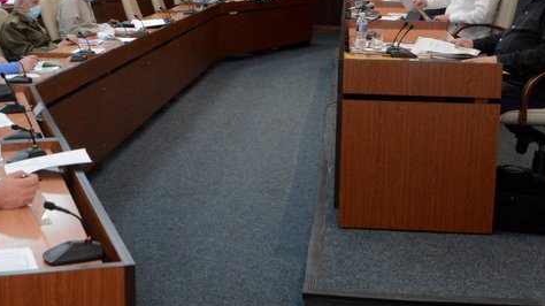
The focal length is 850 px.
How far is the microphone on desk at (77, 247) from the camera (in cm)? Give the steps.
Edges: (51, 201), (51, 266)
Real size parallel to the image plane ≈ 13.5 cm
Size in the image = 266 - 201 = 65 px
Distance = focal length × real size / size in the image = 850 × 13.5 / 65 = 176.5 cm
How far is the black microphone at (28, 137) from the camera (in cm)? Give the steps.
Edges: (11, 126), (45, 154)
Real size parallel to the image plane ≈ 13.2 cm
Size in the image = √((45 - 11)² + (154 - 126)²) = 44 px
Distance = focal length × real size / size in the image = 850 × 13.2 / 44 = 255.0 cm
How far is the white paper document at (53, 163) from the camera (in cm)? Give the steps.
Edges: (4, 170), (89, 155)
Real size parallel to the image plane ≈ 24.5 cm
Size in the image = √((89 - 4)² + (170 - 155)²) = 86 px
Distance = focal length × real size / size in the image = 850 × 24.5 / 86 = 242.2 cm
